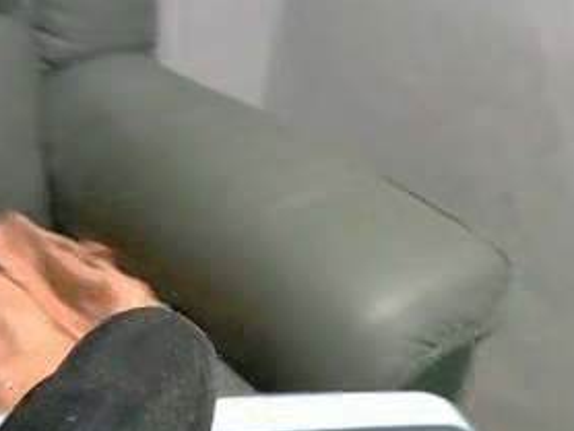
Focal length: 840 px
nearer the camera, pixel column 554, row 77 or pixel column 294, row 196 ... Pixel column 294, row 196.
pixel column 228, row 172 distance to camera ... 84.0 cm.
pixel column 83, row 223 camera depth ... 90.1 cm.
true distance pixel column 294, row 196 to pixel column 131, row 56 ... 31.6 cm.
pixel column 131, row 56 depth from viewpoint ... 101.9 cm.
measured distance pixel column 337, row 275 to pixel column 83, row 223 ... 29.1 cm.
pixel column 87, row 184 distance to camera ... 90.2 cm.
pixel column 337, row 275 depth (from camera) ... 76.1 cm.
